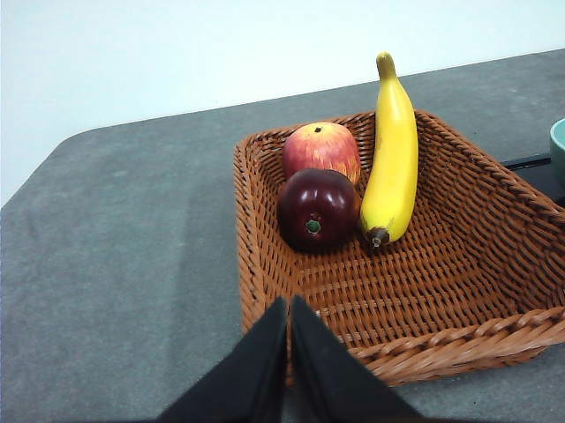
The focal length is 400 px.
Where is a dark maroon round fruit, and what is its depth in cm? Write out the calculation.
Pixel: (319, 204)
Endpoints: (311, 251), (324, 169)
Apparent size = √((324 - 311)² + (251 - 169)²) = 83 px
Real size ≈ 6.3 cm
Depth = focal length × real size / apparent size = 400 × 6.3 / 83 = 30.4 cm
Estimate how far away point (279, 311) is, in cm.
10.9
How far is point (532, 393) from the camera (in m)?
0.212
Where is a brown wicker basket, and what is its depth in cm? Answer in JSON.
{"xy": [463, 295], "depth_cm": 26.2}
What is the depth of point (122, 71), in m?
0.628
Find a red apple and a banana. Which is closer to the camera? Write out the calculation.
Red apple: pixel (320, 144), depth ≈ 33.7 cm
Banana: pixel (387, 204), depth ≈ 29.1 cm
Comparison: 29.1 < 33.7
Closer: banana
